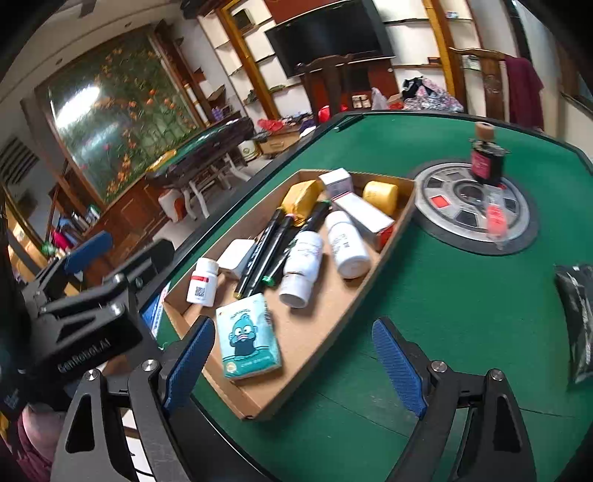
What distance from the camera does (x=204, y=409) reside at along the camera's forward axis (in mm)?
183

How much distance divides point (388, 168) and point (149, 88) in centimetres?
337.2

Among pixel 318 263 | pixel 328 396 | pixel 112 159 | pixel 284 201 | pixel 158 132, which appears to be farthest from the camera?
pixel 158 132

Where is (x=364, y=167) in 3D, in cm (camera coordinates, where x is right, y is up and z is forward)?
(13.0, 16.2, 38.0)

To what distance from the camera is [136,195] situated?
2.270 metres

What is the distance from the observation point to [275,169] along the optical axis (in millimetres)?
491

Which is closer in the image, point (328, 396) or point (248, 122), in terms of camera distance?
point (328, 396)

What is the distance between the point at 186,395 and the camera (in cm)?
7.1

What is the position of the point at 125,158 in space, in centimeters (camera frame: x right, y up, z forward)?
(-207.8, 121.6, 207.0)

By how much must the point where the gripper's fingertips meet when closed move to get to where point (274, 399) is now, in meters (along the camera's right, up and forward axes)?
(-0.014, -0.068, 0.014)

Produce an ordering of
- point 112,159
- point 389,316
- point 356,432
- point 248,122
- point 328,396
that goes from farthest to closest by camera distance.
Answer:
point 112,159 → point 248,122 → point 389,316 → point 328,396 → point 356,432

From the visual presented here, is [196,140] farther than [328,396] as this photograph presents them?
Yes

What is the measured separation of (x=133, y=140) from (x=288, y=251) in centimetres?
307.4

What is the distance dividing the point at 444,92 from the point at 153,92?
331.6 centimetres

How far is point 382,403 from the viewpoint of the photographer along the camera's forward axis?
14.2cm

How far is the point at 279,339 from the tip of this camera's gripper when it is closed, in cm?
9.4

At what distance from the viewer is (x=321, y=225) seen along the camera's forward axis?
0.300 metres

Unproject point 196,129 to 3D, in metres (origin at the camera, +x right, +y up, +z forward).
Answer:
(-1.398, 1.848, 2.728)

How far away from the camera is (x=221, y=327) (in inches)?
8.23

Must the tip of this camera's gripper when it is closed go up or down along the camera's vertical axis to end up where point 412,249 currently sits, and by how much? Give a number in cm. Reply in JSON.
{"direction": "up", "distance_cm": 4.4}

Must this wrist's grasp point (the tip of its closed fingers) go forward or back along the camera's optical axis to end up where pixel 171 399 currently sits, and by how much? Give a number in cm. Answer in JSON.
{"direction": "back", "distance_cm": 7.2}

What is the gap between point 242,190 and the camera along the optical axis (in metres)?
0.484

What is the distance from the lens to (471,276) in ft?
0.584

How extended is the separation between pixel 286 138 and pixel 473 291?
2598 mm

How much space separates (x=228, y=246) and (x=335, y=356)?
0.211 m

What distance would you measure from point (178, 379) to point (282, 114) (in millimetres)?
3202

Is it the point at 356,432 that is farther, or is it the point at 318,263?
the point at 318,263
